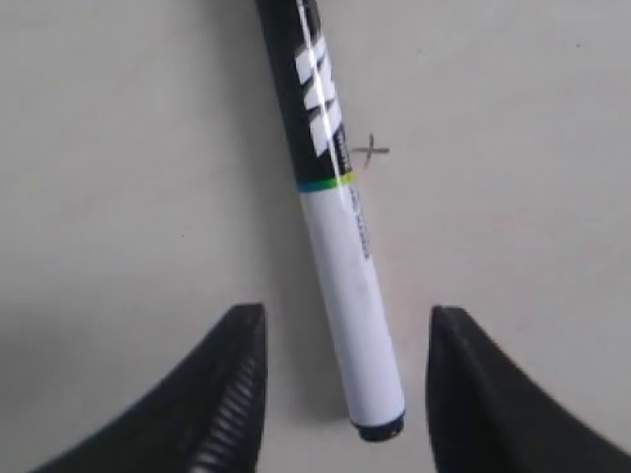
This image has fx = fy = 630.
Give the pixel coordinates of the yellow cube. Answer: I can't find the yellow cube in this picture.
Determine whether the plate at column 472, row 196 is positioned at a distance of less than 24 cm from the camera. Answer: The camera can't see the plate from here.
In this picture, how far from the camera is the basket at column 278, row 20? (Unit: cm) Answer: No basket in view, so I can't say.
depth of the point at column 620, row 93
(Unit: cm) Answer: approximately 15.5 cm
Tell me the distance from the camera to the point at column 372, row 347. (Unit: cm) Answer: approximately 16.6 cm
